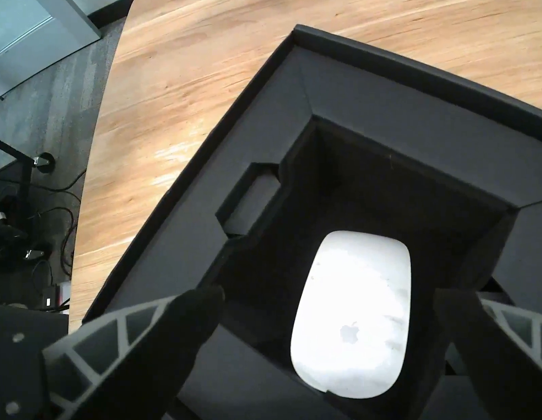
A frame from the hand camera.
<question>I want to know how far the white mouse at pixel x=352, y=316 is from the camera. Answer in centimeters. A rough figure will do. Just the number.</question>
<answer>16</answer>
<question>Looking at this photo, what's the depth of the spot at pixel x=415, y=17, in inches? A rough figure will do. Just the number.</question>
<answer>15</answer>
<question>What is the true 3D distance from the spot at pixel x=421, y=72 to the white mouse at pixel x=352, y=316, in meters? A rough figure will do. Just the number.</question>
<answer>0.14</answer>
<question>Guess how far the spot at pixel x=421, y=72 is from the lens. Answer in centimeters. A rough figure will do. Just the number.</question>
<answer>17</answer>
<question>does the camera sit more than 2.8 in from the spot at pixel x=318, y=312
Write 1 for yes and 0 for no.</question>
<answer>1</answer>
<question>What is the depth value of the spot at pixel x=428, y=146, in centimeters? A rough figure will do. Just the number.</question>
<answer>16</answer>
